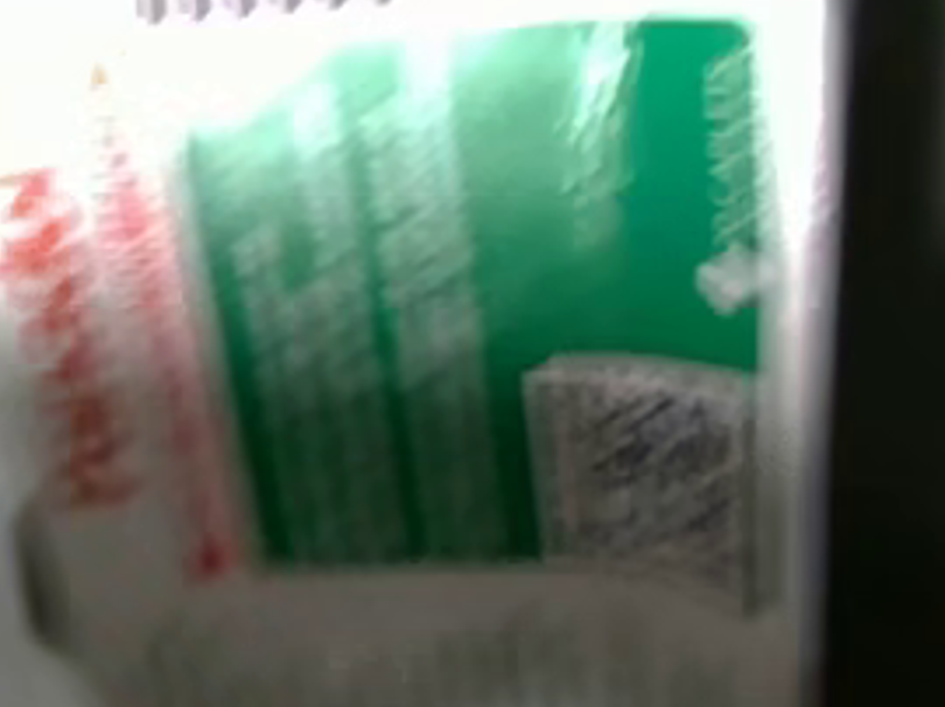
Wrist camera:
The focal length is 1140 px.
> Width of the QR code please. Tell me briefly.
A gripper closing on the QR code needs an opening of about 0.5 inches.
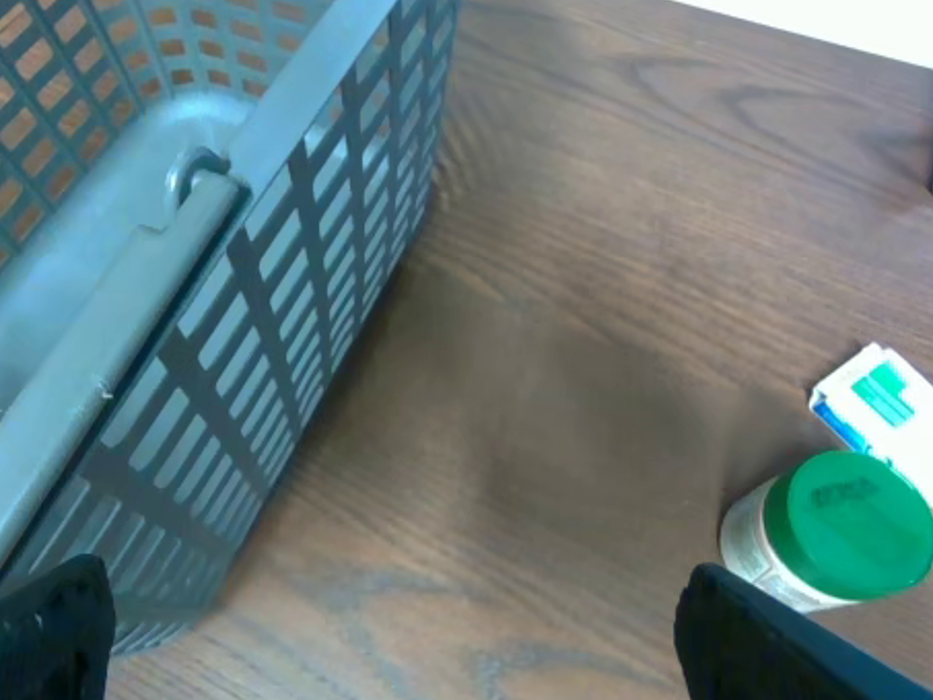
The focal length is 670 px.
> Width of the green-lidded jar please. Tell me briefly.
A gripper closing on the green-lidded jar needs an opening of about 2.6 inches.
